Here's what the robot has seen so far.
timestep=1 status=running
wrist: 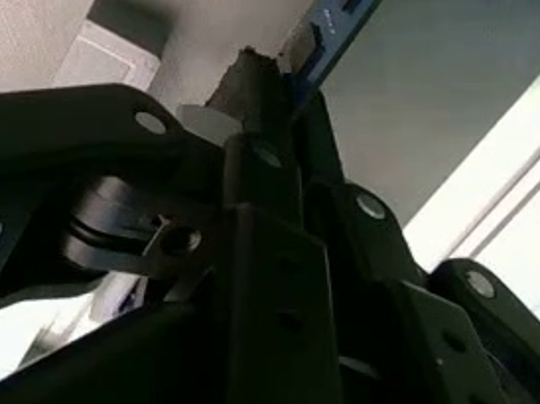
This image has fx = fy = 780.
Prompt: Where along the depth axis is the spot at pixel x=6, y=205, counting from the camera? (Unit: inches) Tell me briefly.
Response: Roughly 3.7 in from the viewpoint.

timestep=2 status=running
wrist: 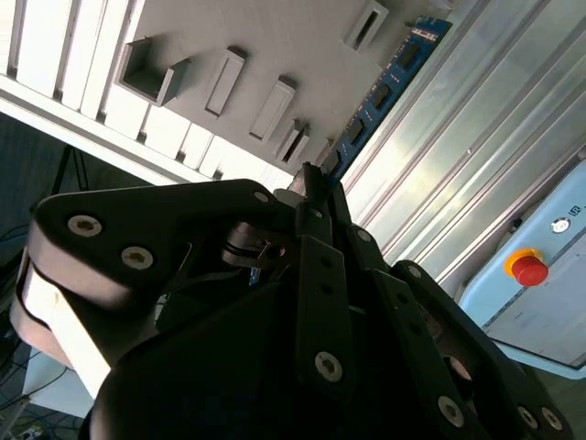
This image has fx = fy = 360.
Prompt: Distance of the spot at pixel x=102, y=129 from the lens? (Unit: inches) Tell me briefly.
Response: 13.5 in, roughly.

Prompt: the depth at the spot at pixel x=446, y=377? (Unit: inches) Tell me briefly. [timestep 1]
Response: 3.6 in from the camera.

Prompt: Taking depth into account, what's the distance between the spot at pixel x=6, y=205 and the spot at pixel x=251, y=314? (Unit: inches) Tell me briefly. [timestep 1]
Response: Roughly 1.3 in.

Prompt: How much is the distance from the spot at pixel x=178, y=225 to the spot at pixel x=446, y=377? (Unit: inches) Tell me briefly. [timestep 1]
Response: Somewhere around 1.6 in.

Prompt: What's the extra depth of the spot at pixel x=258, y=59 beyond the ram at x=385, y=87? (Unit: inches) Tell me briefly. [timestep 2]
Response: Just about 5.9 in.

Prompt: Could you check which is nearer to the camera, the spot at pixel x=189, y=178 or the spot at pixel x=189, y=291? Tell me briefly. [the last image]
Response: It looks like the spot at pixel x=189, y=291 is nearer.

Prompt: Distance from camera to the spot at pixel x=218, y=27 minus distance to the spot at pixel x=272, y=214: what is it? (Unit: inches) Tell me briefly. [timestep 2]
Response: The spot at pixel x=218, y=27 is 6.6 in farther back.

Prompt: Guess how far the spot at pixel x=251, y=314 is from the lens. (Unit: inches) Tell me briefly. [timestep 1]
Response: That's 3.4 in.

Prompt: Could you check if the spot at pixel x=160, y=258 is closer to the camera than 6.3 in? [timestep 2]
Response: Yes.

